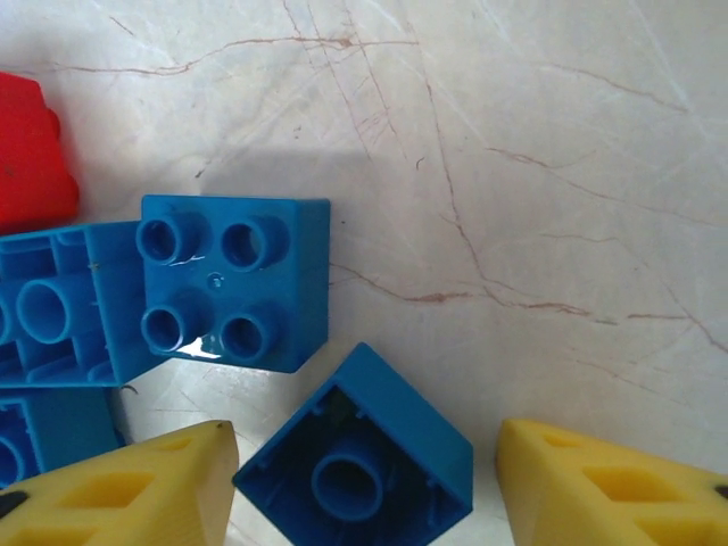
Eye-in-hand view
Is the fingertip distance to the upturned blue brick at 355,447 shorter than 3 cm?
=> Yes.
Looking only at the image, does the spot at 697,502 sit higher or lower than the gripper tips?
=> Lower.
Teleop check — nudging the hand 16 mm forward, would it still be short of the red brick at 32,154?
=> Yes.
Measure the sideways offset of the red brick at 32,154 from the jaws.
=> Left: 7.2 cm.
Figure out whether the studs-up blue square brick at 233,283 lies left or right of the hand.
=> Left.
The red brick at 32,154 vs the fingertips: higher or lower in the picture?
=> Higher.
